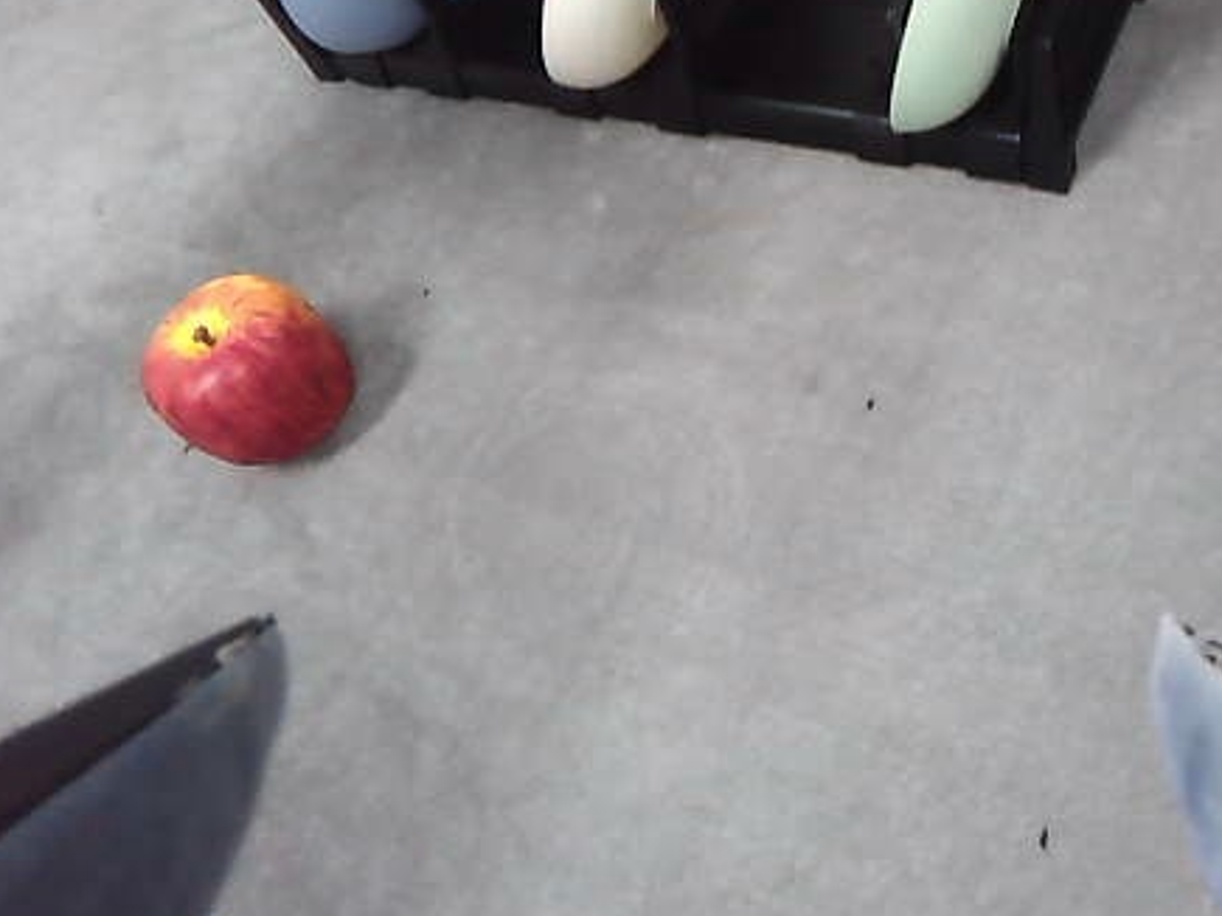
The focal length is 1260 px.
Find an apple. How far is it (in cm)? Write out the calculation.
Location: (242, 366)
Edges: (179, 304), (318, 443)
Apparent size = sqrt((318 - 179)^2 + (443 - 304)^2) = 197 px
Physical size: about 7.6 cm
Depth = focal length * physical size / apparent size = 1260 * 7.6 / 197 = 48.6 cm
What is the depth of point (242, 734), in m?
0.100
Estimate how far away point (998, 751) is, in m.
0.392
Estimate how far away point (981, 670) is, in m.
0.406
